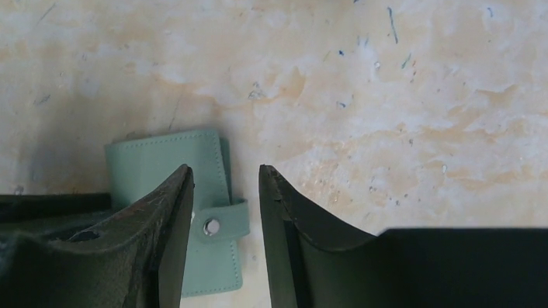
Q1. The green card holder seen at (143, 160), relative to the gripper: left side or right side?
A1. left

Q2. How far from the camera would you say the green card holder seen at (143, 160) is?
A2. roughly 20.4 cm

